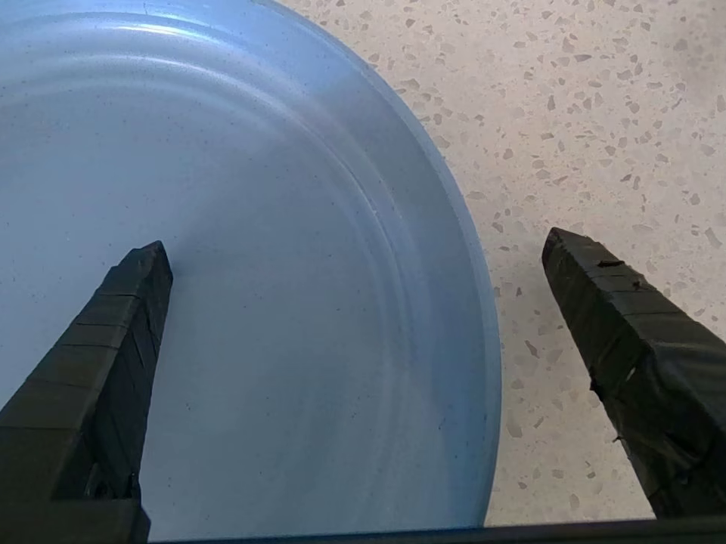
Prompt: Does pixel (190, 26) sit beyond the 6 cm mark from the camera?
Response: Yes.

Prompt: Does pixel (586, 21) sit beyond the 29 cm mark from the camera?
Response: No.

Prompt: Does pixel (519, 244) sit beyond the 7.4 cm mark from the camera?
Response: Yes.

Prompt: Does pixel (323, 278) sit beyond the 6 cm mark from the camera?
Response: Yes.

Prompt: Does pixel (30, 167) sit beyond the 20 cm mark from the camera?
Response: No.

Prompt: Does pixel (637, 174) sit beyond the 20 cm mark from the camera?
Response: No.

